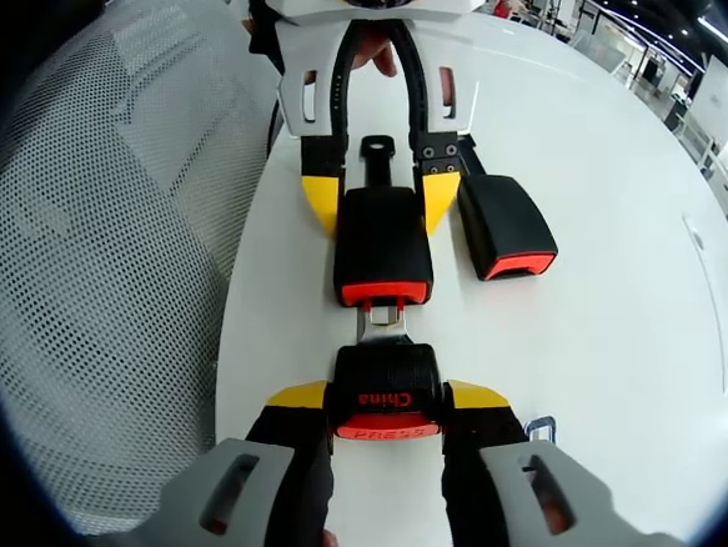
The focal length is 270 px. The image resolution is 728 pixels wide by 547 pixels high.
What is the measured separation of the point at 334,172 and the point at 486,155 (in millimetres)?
159

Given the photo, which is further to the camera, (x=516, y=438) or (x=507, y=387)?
(x=507, y=387)

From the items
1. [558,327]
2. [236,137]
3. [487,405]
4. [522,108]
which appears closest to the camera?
[487,405]

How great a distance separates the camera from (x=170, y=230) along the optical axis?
14.6 cm

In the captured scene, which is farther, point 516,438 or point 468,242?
point 468,242

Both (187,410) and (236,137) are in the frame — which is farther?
(236,137)

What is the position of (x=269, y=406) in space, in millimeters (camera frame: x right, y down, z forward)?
(-35, 48, 83)

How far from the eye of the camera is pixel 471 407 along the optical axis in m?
0.079

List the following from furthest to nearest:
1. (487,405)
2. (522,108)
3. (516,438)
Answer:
(522,108) → (487,405) → (516,438)

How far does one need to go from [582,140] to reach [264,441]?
439 mm

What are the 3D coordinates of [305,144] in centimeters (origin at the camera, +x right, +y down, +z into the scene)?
(-3.1, -6.7, 12.3)

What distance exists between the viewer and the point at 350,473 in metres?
0.108

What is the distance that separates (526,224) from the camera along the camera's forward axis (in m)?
0.137

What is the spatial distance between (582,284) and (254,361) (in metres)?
0.231

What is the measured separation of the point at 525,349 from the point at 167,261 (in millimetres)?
234

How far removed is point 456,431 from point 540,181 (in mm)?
228

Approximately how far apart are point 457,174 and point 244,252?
14.8cm

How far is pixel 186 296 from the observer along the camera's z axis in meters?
0.150

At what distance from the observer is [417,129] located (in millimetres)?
120

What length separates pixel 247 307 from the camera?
0.504 feet

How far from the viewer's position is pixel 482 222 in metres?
0.144

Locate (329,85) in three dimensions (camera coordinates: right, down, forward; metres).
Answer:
(-0.018, -0.089, 0.102)

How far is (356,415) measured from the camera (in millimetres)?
105
